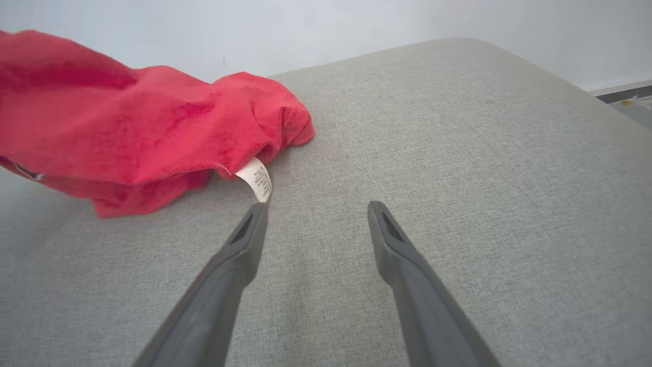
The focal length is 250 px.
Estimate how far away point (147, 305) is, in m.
0.16
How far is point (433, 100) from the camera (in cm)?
26.1
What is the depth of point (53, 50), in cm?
14.3
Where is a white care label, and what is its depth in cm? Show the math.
Location: (252, 174)
Opposite edges: (246, 165), (270, 193)
Apparent span = sqrt((270 - 246)^2 + (193 - 165)^2) = 37 px
Actual span: about 2.8 cm
Depth = focal length * actual span / apparent span = 250 * 2.8 / 37 = 18.9 cm
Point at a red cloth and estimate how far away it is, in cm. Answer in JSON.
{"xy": [125, 133], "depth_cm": 17.3}
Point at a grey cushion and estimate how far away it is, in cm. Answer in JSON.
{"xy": [503, 163], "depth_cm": 19.4}
